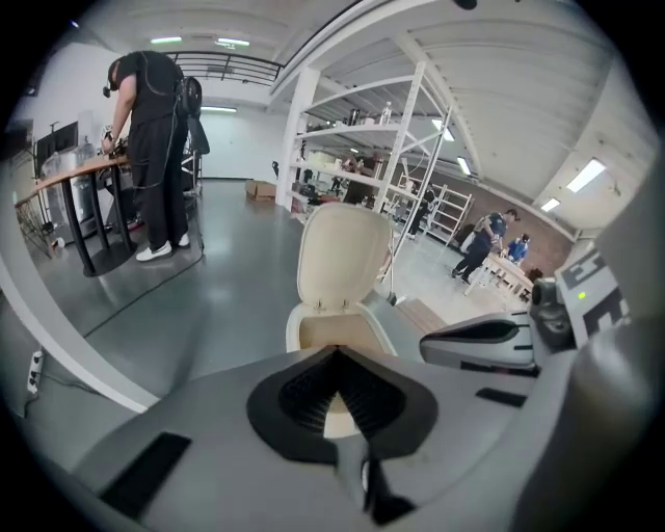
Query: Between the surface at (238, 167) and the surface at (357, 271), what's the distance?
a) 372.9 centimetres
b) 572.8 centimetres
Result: b
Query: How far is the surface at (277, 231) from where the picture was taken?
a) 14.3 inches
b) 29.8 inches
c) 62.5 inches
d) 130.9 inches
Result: c
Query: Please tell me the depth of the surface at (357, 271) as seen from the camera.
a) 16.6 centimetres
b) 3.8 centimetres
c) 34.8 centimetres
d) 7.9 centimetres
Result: c
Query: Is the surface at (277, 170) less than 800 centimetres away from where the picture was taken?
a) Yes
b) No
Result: a
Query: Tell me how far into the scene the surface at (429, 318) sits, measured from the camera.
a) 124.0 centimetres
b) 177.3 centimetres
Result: a
